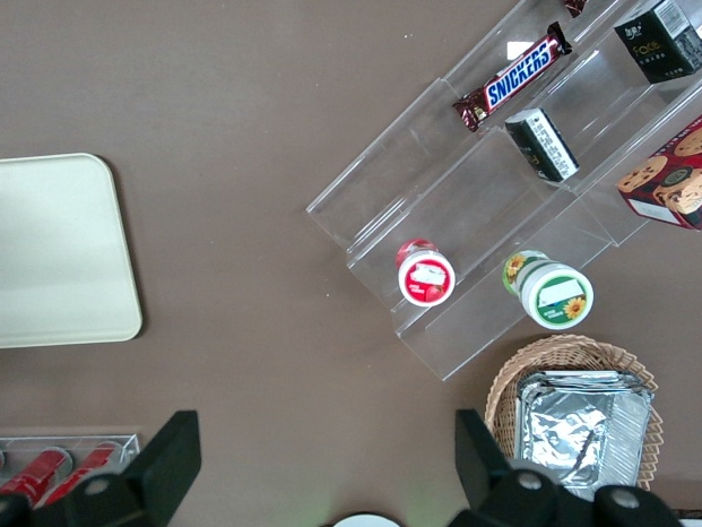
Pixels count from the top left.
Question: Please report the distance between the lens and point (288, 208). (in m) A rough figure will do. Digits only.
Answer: 0.60

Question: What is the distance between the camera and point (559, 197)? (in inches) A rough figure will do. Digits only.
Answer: 20

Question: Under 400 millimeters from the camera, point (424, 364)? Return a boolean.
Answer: false

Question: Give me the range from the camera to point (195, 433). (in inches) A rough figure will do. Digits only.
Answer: 5

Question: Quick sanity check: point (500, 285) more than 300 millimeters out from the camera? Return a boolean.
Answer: true

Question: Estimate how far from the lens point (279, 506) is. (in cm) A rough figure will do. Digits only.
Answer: 71

